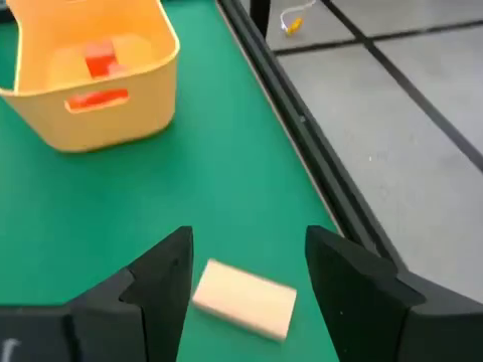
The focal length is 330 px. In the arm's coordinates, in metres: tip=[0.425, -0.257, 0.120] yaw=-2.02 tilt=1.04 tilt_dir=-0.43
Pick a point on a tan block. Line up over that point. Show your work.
Tan block: pixel (244, 300)
Spot straight below the gripper: (237, 334)
Offset right in the image ≈ 0.004 m
Offset up in the image ≈ 0.016 m
Image right, in the arm's axes = (cos(yaw), sin(yaw)) = (cos(-2.02), sin(-2.02)) = (-0.434, -0.901)
Image up, in the arm's axes = (-sin(yaw), cos(yaw)) = (0.901, -0.434)
Move = offset right × image right + offset up × image up = 0.004 × (-0.434, -0.901) + 0.016 × (0.901, -0.434) = (0.013, -0.011) m
Goal = tip + move = (0.425, -0.257) + (0.013, -0.011) = (0.438, -0.268) m
Length of the move = √(0.013² + (-0.011)²) = 0.017 m
Lined up to begin with (within 0.02 m)? 0.017 < 0.02, so yes
